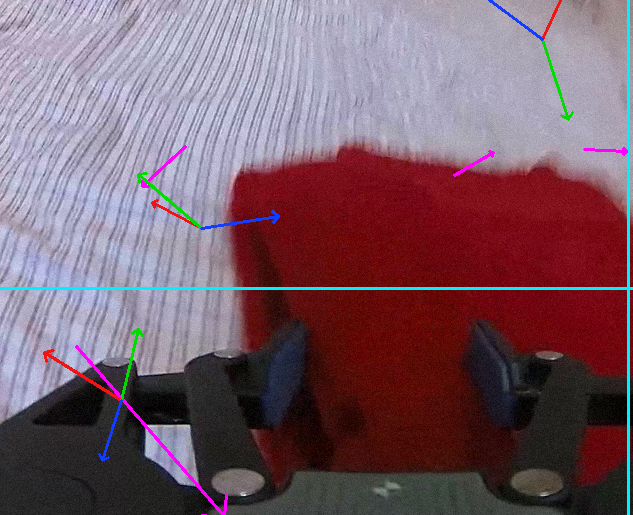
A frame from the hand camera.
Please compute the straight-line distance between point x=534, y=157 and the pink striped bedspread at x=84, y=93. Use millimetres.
386
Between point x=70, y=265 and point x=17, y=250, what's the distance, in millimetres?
31
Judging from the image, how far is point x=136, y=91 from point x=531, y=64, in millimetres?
504
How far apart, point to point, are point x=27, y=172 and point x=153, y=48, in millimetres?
170
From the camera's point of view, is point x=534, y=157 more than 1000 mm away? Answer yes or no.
No.
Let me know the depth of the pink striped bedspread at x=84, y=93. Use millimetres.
318
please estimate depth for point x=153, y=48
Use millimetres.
374
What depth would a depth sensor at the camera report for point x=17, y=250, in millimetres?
221
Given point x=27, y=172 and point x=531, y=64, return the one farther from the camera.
point x=531, y=64
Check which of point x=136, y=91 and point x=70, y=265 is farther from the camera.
point x=136, y=91
